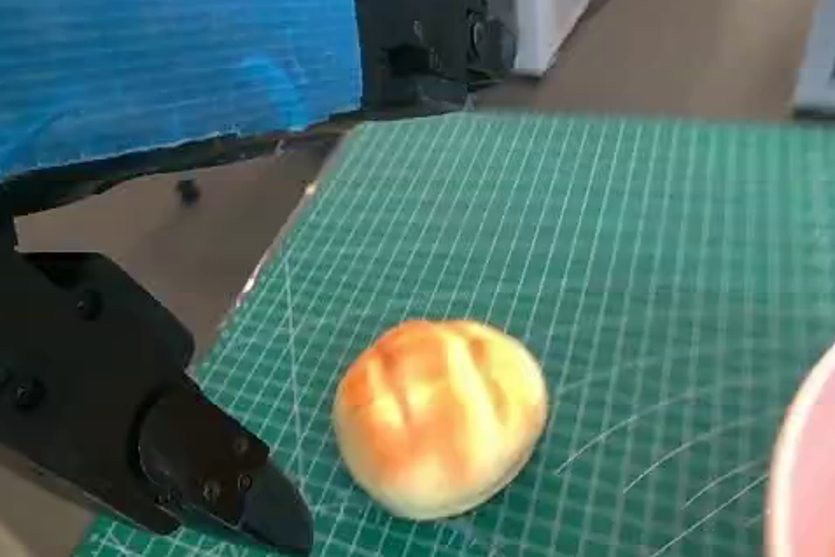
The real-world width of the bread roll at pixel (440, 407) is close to 3.1 inches.
